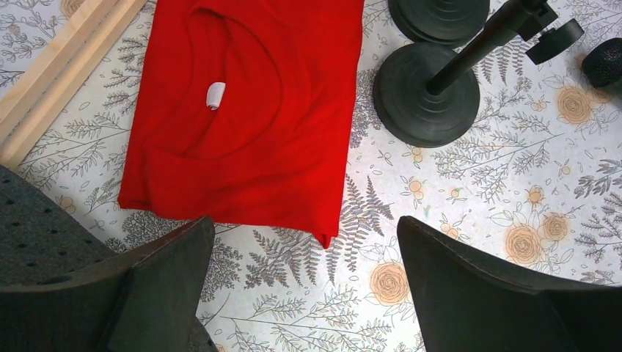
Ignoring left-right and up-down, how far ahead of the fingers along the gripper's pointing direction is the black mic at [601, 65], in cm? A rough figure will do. 22 cm
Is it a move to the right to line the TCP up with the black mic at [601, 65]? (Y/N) Y
